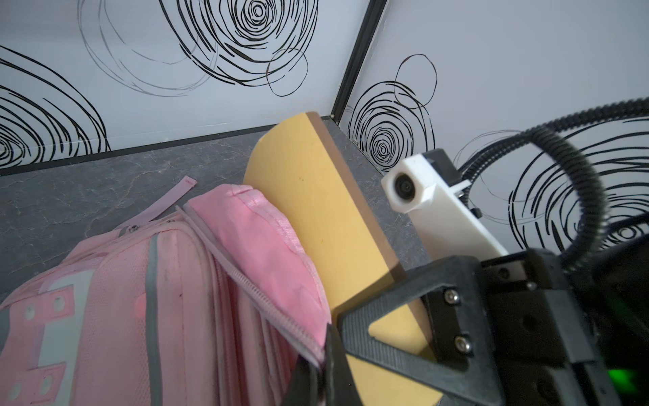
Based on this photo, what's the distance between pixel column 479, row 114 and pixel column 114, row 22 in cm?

69 cm

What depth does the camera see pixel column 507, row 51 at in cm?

43 cm

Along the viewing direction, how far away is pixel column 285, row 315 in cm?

9 cm

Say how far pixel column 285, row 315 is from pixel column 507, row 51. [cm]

60 cm

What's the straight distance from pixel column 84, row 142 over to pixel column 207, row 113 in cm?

23 cm

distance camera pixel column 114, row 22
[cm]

36 cm

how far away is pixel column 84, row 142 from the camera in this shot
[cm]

44 cm

